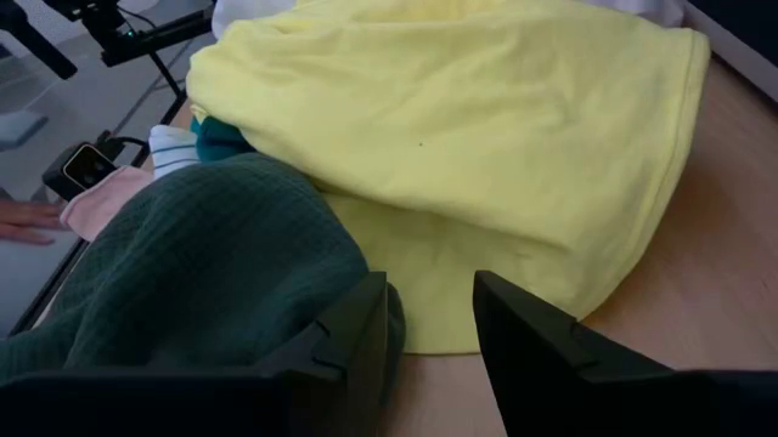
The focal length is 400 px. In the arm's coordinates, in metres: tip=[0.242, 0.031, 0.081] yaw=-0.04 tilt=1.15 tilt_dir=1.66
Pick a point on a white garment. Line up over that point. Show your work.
White garment: pixel (172, 140)
Spot straight below the gripper: (473, 398)
Offset right in the picture ≈ -0.215 m
Offset up in the picture ≈ 0.212 m
Picture right, in the arm's axes = (cos(yaw), sin(yaw)) = (cos(-0.04), sin(-0.04)) = (0.999, -0.040)
Picture up, in the arm's axes = (-sin(yaw), cos(yaw)) = (0.040, 0.999)
Move = offset right · picture right + offset up · picture up = -0.215 · (0.999, -0.040) + 0.212 · (0.040, 0.999) = (-0.206, 0.220) m
New position = tip + move = (0.242, 0.031) + (-0.206, 0.220) = (0.036, 0.251) m
Distance to move = √((-0.206)² + 0.220²) = 0.301 m
Lined up before the move (within 0.02 m)? 0.301 ≥ 0.02, so no
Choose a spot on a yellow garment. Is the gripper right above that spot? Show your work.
Yellow garment: pixel (481, 119)
Spot straight below the gripper: (473, 398)
Offset right in the picture ≈ 0.028 m
Offset up in the picture ≈ 0.115 m
Picture right, in the arm's axes = (cos(yaw), sin(yaw)) = (cos(-0.04), sin(-0.04)) = (0.999, -0.040)
Picture up, in the arm's axes = (-sin(yaw), cos(yaw)) = (0.040, 0.999)
Move = offset right · picture right + offset up · picture up = 0.028 · (0.999, -0.040) + 0.115 · (0.040, 0.999) = (0.033, 0.114) m
New position = tip + move = (0.242, 0.031) + (0.033, 0.114) = (0.275, 0.145) m
Distance to move = √(0.033² + 0.114²) = 0.119 m
Lined up (within 0.02 m)? 0.119 ≥ 0.02, so no
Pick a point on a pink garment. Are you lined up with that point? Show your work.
Pink garment: pixel (95, 205)
Spot straight below the gripper: (473, 398)
Offset right in the picture ≈ -0.308 m
Offset up in the picture ≈ 0.189 m
Picture right, in the arm's axes = (cos(yaw), sin(yaw)) = (cos(-0.04), sin(-0.04)) = (0.999, -0.040)
Picture up, in the arm's axes = (-sin(yaw), cos(yaw)) = (0.040, 0.999)
Move = offset right · picture right + offset up · picture up = -0.308 · (0.999, -0.040) + 0.189 · (0.040, 0.999) = (-0.300, 0.201) m
New position = tip + move = (0.242, 0.031) + (-0.300, 0.201) = (-0.058, 0.232) m
Distance to move = √((-0.300)² + 0.201²) = 0.361 m
Lined up (within 0.02 m)? 0.361 ≥ 0.02, so no
